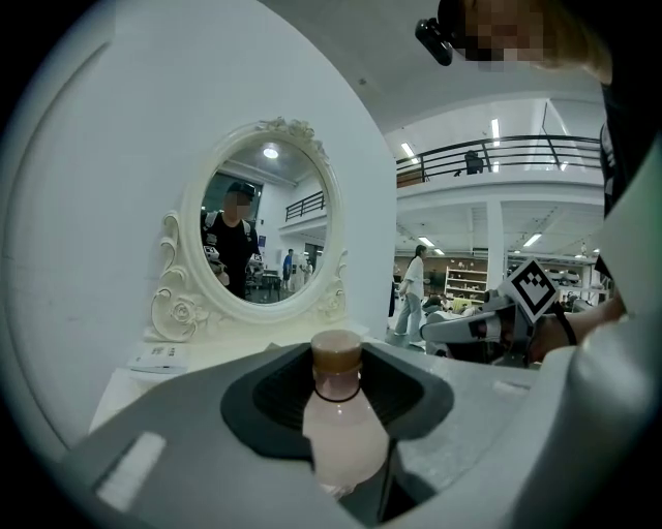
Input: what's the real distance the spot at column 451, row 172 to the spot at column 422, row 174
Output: ~0.69 metres
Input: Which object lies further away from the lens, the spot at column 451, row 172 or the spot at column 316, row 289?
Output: the spot at column 451, row 172
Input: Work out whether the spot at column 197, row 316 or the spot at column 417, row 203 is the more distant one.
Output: the spot at column 417, row 203
